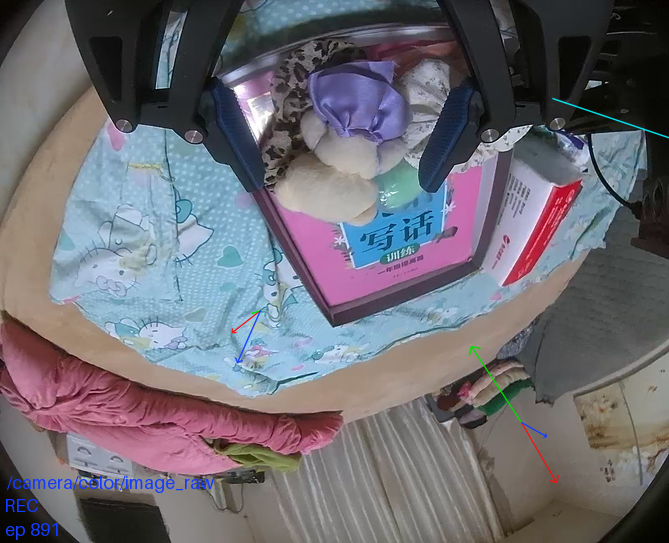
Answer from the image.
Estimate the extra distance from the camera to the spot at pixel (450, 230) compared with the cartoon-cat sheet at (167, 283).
The spot at pixel (450, 230) sits deeper in the scene than the cartoon-cat sheet at (167, 283), by 0.071 meters.

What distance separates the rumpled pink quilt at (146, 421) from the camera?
The rumpled pink quilt at (146, 421) sits 0.357 meters from the camera.

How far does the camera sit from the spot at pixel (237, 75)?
Seen from the camera, the spot at pixel (237, 75) lies at a depth of 0.112 meters.

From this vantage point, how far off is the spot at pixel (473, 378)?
The z-distance from the camera to the spot at pixel (473, 378) is 1.559 meters.

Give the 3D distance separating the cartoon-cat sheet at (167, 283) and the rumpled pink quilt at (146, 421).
A string stretched from the cartoon-cat sheet at (167, 283) to the rumpled pink quilt at (146, 421) would measure 0.438 meters.

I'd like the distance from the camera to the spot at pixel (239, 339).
Along the camera's viewing axis, the spot at pixel (239, 339) is 0.336 meters out.

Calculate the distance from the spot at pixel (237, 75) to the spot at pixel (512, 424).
Taking depth into account, the spot at pixel (237, 75) and the spot at pixel (512, 424) are 3.140 meters apart.

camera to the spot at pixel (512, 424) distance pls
From where the picture was taken, the spot at pixel (512, 424) is about 1.813 meters away.

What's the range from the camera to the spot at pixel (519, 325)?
The range from the camera to the spot at pixel (519, 325) is 0.952 meters.

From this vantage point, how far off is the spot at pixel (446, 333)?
The range from the camera to the spot at pixel (446, 333) is 0.600 meters.

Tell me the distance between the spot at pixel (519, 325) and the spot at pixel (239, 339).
The straight-line distance between the spot at pixel (519, 325) and the spot at pixel (239, 339) is 1.174 meters.

